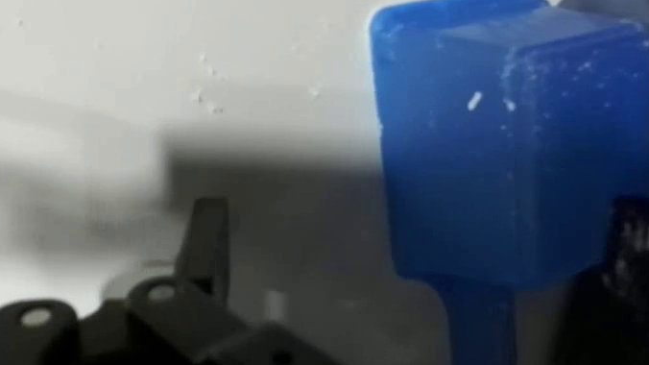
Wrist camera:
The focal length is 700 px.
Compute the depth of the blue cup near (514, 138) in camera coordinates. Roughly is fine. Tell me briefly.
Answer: Looks like 15 cm.
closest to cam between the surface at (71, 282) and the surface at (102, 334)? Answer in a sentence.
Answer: The surface at (102, 334) is closer to the camera.
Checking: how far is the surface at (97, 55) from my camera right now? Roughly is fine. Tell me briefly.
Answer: About 15 cm from the camera.
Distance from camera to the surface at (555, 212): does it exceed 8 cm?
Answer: yes
